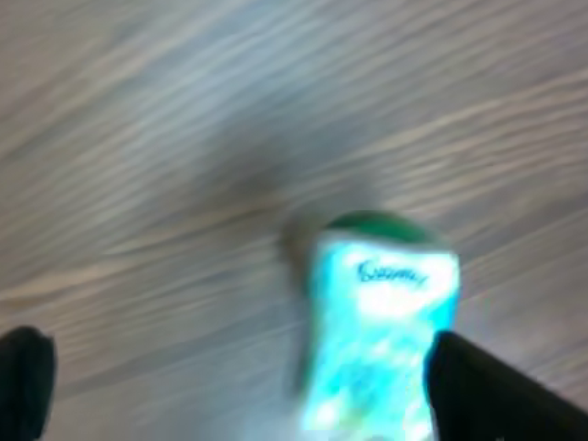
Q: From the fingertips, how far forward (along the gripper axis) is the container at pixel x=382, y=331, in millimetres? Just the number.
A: 56
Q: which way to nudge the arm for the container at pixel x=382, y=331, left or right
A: right
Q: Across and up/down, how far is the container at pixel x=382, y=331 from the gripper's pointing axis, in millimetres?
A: 57 right, then 46 down
